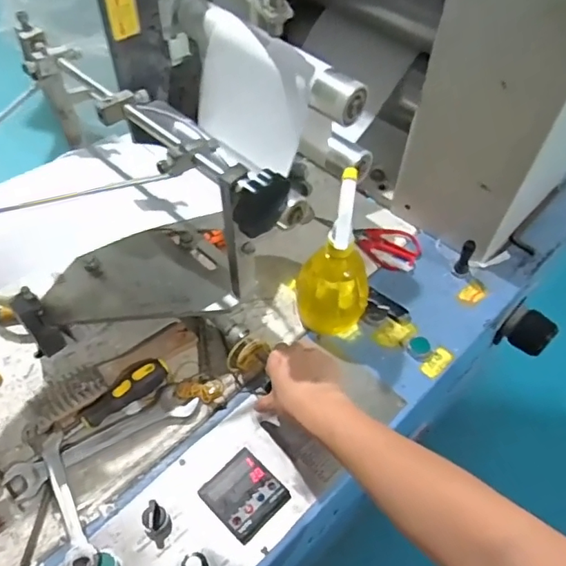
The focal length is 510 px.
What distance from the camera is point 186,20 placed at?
0.727 m

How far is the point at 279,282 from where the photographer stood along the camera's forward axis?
0.724m

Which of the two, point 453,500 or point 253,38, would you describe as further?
point 253,38

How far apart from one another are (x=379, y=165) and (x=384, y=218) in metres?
0.104

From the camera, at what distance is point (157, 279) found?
618 mm

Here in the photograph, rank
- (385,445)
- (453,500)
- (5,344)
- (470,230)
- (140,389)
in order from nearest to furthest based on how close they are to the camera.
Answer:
(453,500) → (385,445) → (140,389) → (5,344) → (470,230)

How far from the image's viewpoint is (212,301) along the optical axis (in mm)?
610

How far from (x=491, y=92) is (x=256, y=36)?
28.6cm

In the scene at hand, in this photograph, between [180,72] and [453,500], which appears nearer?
[453,500]

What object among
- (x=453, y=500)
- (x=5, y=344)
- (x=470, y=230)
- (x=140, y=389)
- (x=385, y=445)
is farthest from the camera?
(x=470, y=230)

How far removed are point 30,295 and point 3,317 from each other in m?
0.125

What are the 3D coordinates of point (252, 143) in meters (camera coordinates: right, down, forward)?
(-0.042, -0.185, 0.708)

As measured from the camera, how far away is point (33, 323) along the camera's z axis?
580 millimetres

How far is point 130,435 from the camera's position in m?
0.567

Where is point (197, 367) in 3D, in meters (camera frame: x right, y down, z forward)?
(-0.108, 0.109, 0.630)

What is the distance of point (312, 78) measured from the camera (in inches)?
24.18

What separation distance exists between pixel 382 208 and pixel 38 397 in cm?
57.3

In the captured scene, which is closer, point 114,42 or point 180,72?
point 114,42

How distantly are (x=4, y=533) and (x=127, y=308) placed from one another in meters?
0.271

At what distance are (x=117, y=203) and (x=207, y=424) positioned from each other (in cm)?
27.1

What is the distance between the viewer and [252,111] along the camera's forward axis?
0.689 metres

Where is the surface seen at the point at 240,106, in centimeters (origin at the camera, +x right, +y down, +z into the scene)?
(-5.7, -23.0, 69.9)

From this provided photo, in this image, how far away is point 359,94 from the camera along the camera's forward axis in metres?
0.608
